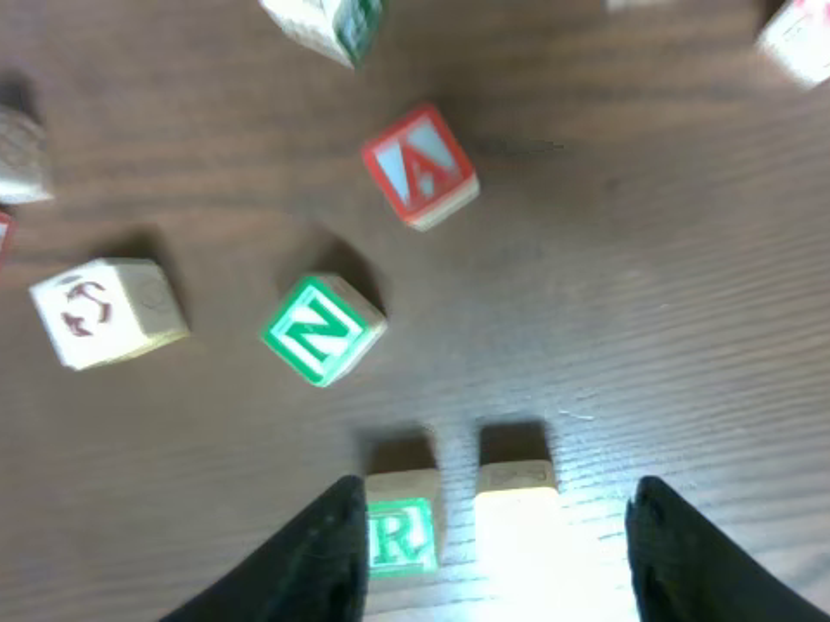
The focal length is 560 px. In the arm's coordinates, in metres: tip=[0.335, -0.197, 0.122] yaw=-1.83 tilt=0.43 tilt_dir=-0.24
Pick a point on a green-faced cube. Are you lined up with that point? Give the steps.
Green-faced cube: at (325, 327)
Spot straight below the gripper: (492, 387)
Gap right in the picture: about -0.057 m
Gap up in the picture: about 0.025 m
Picture right, in the arm's axes = (cos(yaw), sin(yaw)) = (cos(-1.83), sin(-1.83)) = (-0.256, -0.967)
Picture up, in the arm's axes = (-sin(yaw), cos(yaw)) = (0.967, -0.256)
Move = gap right * picture right + gap up * picture up = -0.057 * (-0.256, -0.967) + 0.025 * (0.967, -0.256) = (0.039, 0.049) m
New position = tip + move = (0.335, -0.197) + (0.039, 0.049) = (0.374, -0.148) m
Distance to move = sqrt(0.039^2 + 0.049^2) = 0.063 m
Lined up (within 0.02 m)? 0.063 >= 0.02, so no
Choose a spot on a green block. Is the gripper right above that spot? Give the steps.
Green block: at (398, 519)
Spot straight below the gripper: (492, 387)
Gap right in the picture: about -0.032 m
Gap up in the picture: about -0.043 m
Picture right, in the arm's axes = (cos(yaw), sin(yaw)) = (cos(-1.83), sin(-1.83)) = (-0.256, -0.967)
Picture up, in the arm's axes = (-sin(yaw), cos(yaw)) = (0.967, -0.256)
Move = gap right * picture right + gap up * picture up = -0.032 * (-0.256, -0.967) + (-0.043) * (0.967, -0.256) = (-0.033, 0.042) m
New position = tip + move = (0.335, -0.197) + (-0.033, 0.042) = (0.302, -0.155) m
Distance to move = sqrt((-0.033)^2 + 0.042^2) = 0.053 m
Lined up (within 0.02 m)? 0.053 >= 0.02, so no
